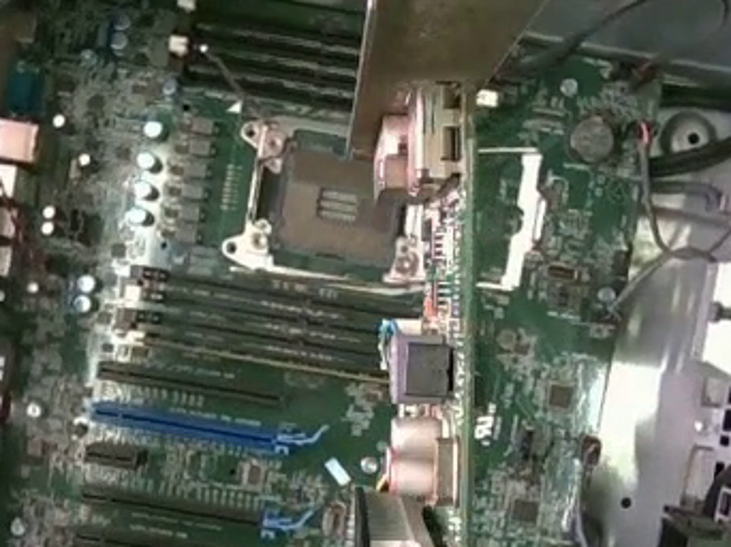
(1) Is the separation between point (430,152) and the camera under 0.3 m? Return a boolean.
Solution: true
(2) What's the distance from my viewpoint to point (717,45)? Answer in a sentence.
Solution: I'd estimate 0.386 m.
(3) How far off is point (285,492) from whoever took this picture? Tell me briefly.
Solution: About 0.400 m from the camera.
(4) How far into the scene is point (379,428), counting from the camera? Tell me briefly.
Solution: Maybe 0.403 m.
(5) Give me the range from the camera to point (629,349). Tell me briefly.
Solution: About 0.423 m from the camera.
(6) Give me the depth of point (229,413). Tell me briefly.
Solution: 0.401 m.
